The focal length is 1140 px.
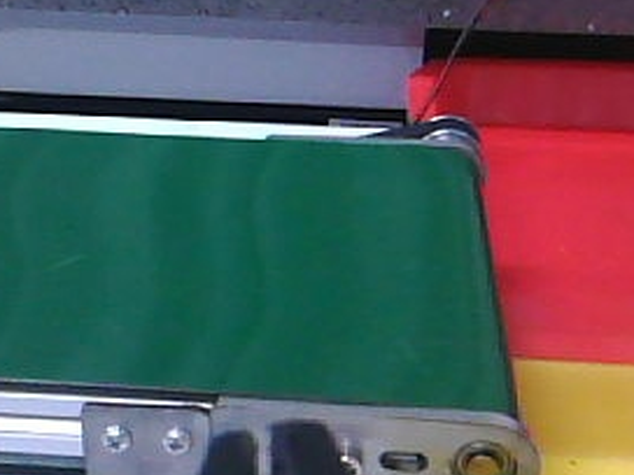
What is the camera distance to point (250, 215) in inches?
14.60

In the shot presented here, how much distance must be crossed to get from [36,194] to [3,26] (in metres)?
0.242

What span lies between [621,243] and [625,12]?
4.82 inches

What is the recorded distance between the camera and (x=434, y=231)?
1.196ft

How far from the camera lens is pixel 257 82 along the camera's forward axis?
59.8 cm

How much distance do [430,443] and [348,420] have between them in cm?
2.1

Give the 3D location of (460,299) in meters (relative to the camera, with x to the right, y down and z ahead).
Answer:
(0.041, 0.018, 0.331)

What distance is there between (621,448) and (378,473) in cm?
11.7

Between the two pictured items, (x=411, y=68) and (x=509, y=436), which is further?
(x=411, y=68)

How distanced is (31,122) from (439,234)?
0.287 meters

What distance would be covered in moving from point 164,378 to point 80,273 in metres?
0.057

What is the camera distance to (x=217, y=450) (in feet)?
0.345

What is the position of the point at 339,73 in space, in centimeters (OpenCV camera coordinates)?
(1.1, -8.5, 59.1)

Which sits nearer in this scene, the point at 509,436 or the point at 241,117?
the point at 509,436

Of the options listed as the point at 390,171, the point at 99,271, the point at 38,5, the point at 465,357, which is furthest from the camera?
the point at 38,5

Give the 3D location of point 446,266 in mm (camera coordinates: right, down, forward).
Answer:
(39, 9, 347)

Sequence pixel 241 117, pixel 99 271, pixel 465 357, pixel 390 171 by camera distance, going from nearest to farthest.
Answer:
pixel 465 357, pixel 99 271, pixel 390 171, pixel 241 117

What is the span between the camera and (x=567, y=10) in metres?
0.548

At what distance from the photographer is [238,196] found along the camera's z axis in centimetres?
38.1

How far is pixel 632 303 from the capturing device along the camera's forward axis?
453 millimetres

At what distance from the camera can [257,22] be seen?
56.4 cm

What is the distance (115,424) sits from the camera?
0.292 metres

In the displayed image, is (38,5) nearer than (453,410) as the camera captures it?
No
